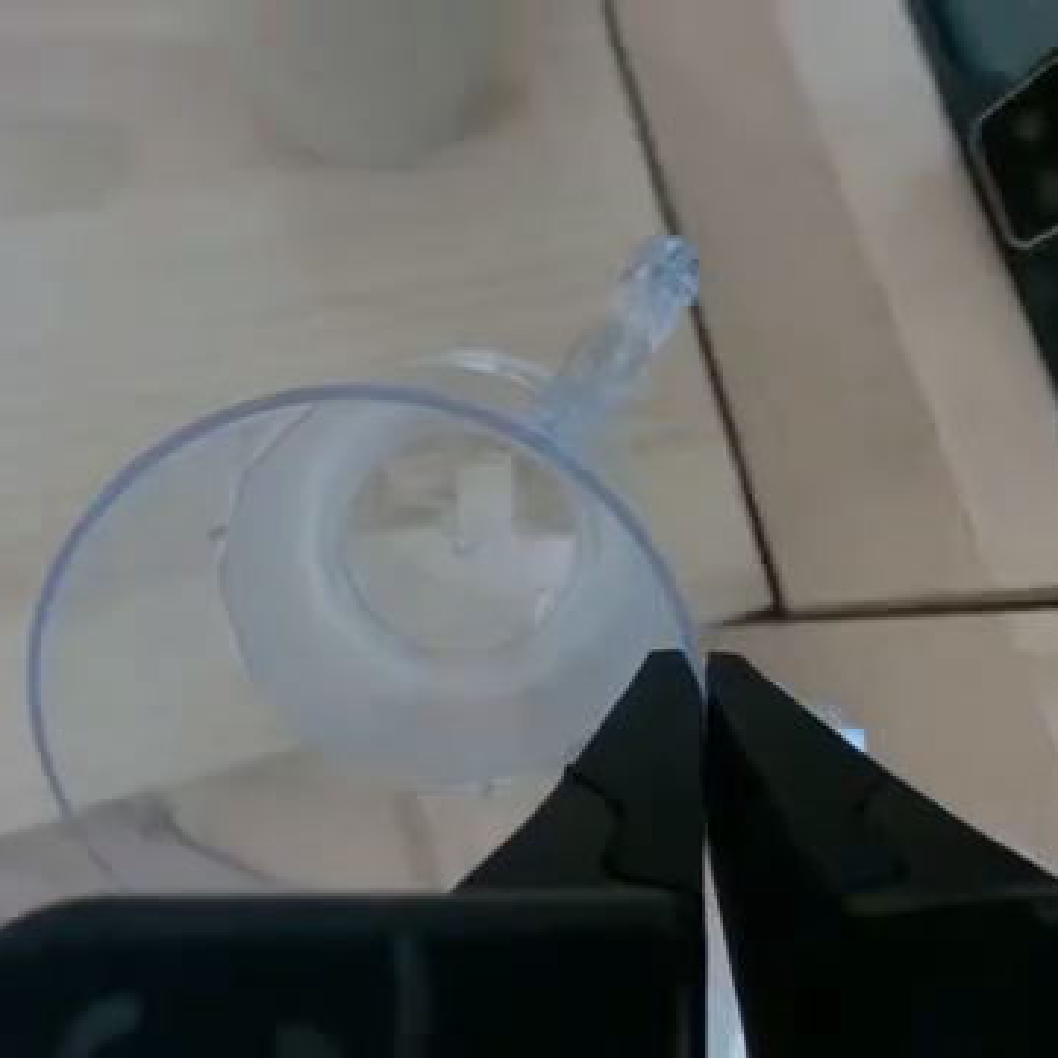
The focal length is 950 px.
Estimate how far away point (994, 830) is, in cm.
28.3
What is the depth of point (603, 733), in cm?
8.4
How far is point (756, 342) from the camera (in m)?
0.280
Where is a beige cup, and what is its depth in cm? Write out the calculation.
Location: (374, 69)
Opposite edges: (257, 83), (489, 83)
Span in the image = 489 - 257 = 232 px
Physical span ≈ 5.3 cm
Depth = focal length × physical span / span in the image = 950 × 5.3 / 232 = 21.7 cm
